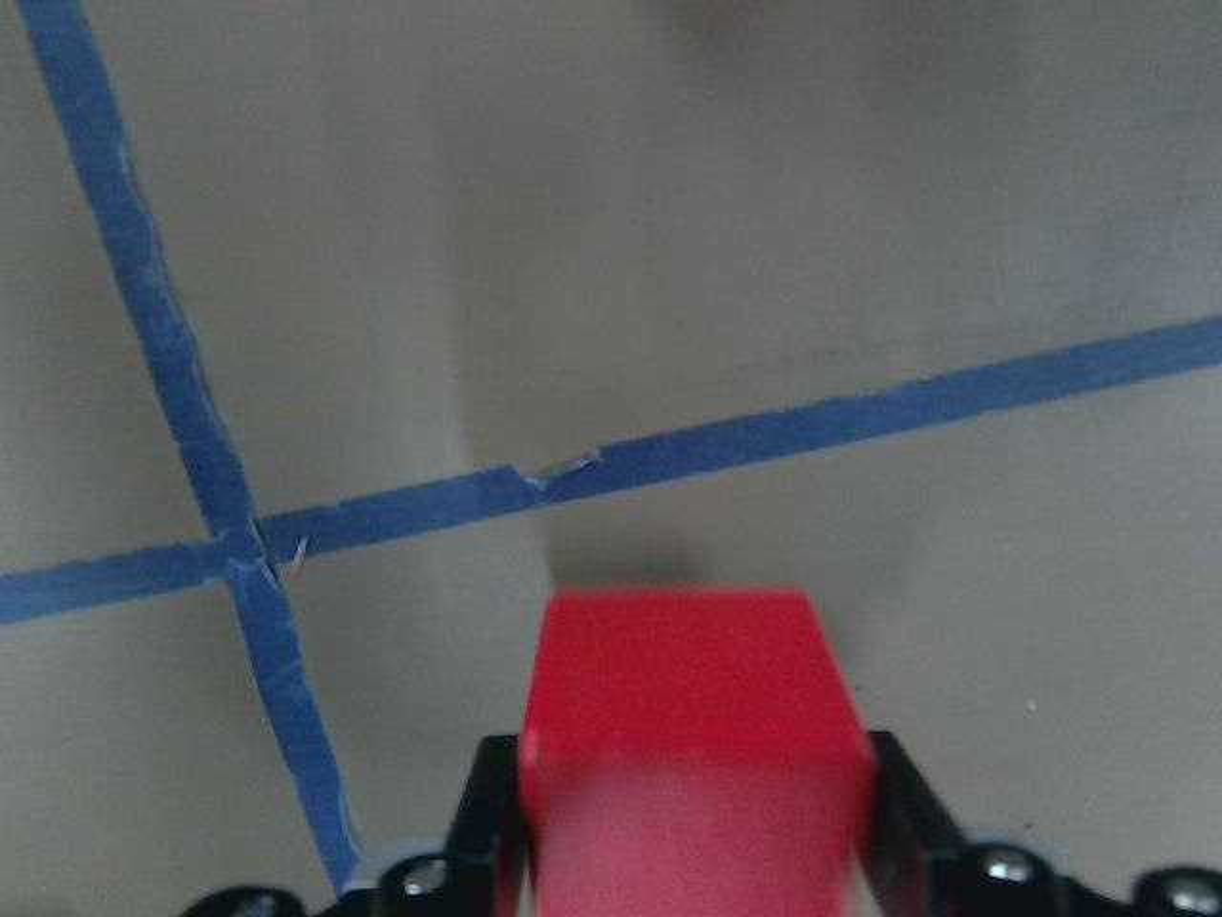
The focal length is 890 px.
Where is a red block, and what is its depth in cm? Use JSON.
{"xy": [697, 765], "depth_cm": 13.0}
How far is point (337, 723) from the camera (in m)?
0.18
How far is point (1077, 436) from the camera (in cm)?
17.8
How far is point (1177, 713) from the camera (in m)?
0.20
